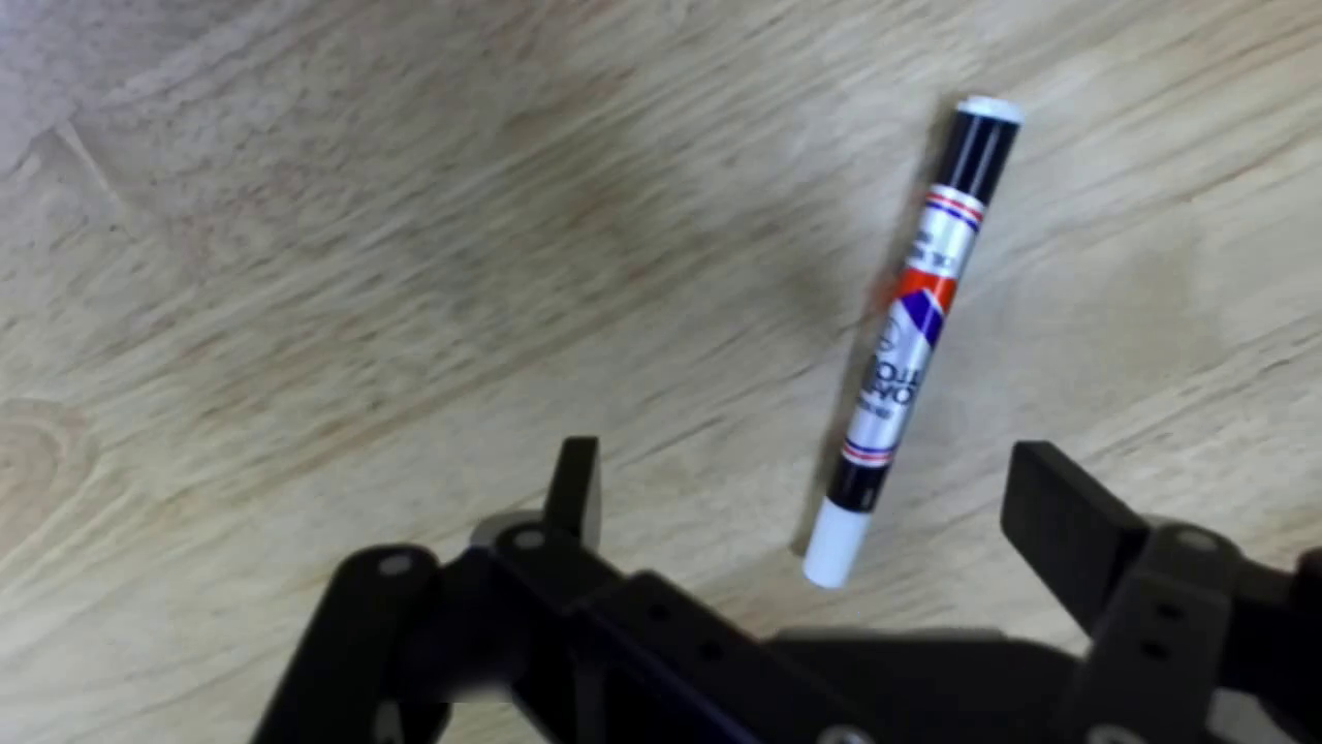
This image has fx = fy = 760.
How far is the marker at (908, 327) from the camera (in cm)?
21.9
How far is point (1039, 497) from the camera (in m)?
0.146
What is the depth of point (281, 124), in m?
0.190
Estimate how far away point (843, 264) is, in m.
0.211
